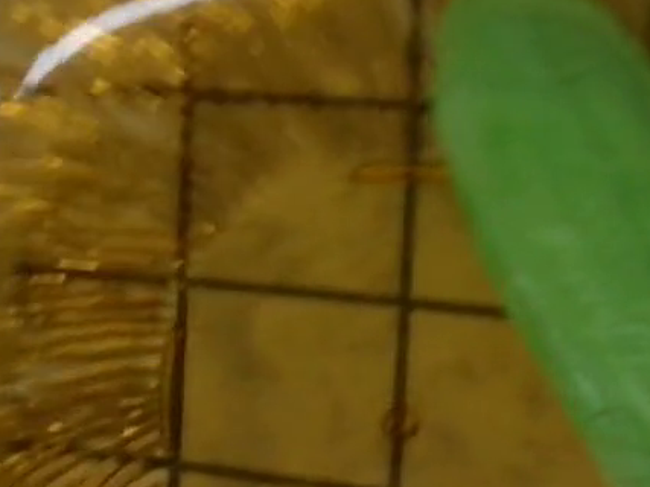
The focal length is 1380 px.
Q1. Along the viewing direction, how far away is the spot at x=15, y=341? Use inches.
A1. 11.8

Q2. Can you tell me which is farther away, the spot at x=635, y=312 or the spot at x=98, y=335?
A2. spot at x=98, y=335

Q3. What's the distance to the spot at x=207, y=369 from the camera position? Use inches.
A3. 11.3

